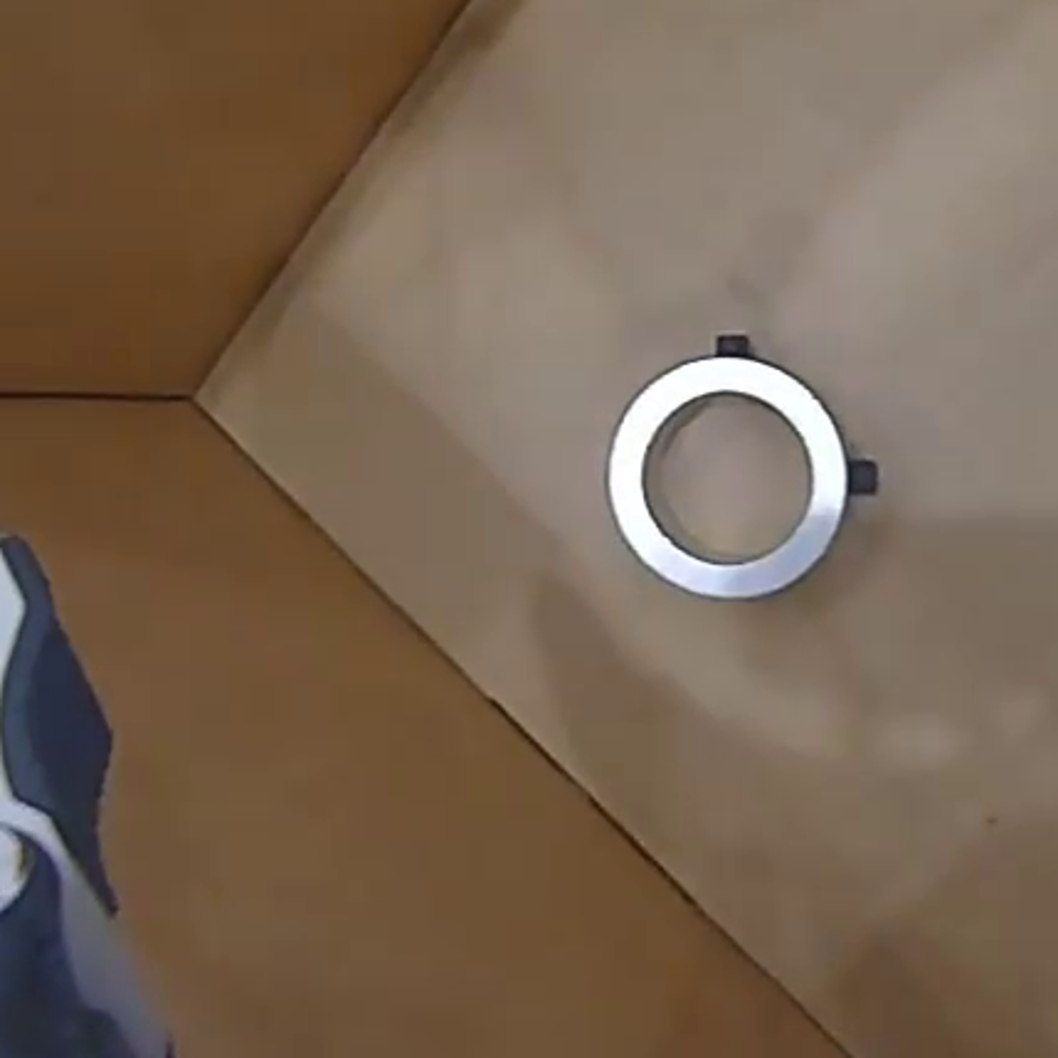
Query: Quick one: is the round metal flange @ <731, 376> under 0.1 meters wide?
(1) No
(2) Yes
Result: (2)
